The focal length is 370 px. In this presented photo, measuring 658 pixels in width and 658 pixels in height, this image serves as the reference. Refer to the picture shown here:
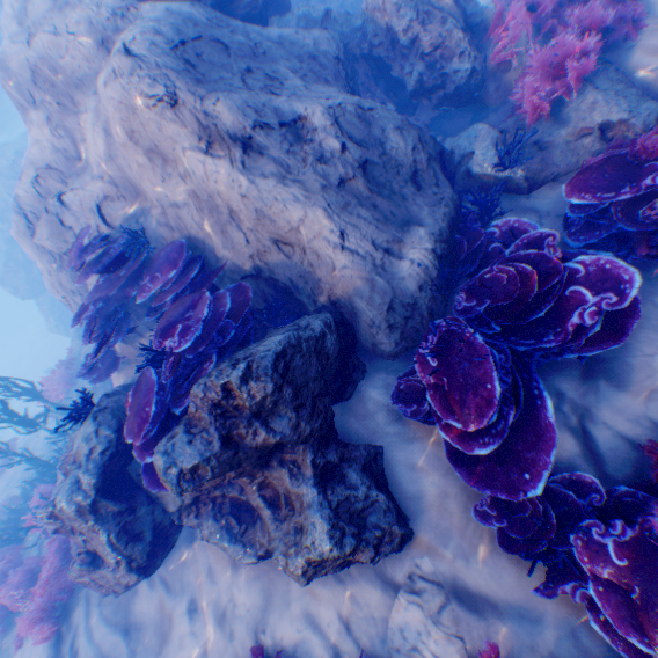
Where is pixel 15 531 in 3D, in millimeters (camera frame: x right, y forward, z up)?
(-9658, 11500, -6260)

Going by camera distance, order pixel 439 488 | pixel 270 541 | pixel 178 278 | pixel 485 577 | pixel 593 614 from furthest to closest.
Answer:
pixel 178 278 → pixel 270 541 → pixel 439 488 → pixel 485 577 → pixel 593 614

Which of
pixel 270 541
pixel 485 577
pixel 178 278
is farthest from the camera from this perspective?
pixel 178 278

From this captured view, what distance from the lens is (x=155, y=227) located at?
6.06 meters

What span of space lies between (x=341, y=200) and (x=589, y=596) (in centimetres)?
462

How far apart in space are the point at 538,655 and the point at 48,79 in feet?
34.7

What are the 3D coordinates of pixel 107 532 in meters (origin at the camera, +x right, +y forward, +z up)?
(-2.87, 4.79, -2.64)

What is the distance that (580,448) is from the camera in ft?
11.4

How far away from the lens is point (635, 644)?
2479mm

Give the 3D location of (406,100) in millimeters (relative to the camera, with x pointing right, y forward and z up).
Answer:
(1636, 7957, 4805)

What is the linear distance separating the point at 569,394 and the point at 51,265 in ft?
34.6

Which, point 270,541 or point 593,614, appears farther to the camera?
point 270,541

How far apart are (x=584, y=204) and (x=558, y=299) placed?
1.58 meters

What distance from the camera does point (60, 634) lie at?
6.62 meters

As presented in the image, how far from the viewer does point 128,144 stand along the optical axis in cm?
554

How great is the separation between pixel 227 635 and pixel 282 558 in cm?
197

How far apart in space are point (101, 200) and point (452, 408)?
6.72 metres

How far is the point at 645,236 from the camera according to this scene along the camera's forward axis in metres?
3.97

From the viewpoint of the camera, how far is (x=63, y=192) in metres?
6.82

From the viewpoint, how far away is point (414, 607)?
3436 millimetres

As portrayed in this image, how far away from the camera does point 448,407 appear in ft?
10.4

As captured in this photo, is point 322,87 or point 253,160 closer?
point 253,160

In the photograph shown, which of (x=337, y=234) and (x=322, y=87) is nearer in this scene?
(x=337, y=234)
